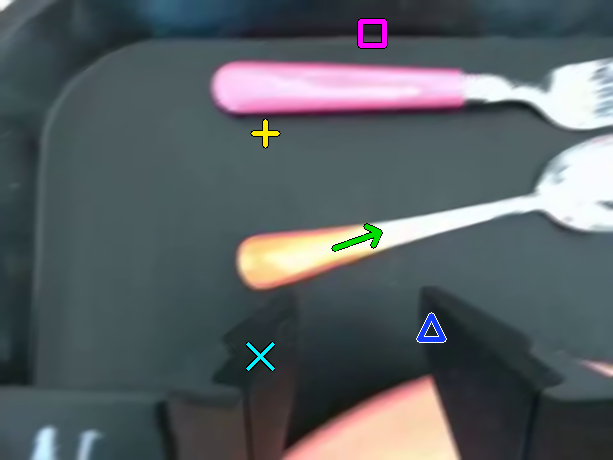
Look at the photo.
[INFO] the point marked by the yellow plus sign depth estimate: 161 millimeters
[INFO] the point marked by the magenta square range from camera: 170 millimeters
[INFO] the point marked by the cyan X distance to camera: 66 millimeters
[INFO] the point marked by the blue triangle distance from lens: 94 millimeters
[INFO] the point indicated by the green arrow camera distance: 151 millimeters
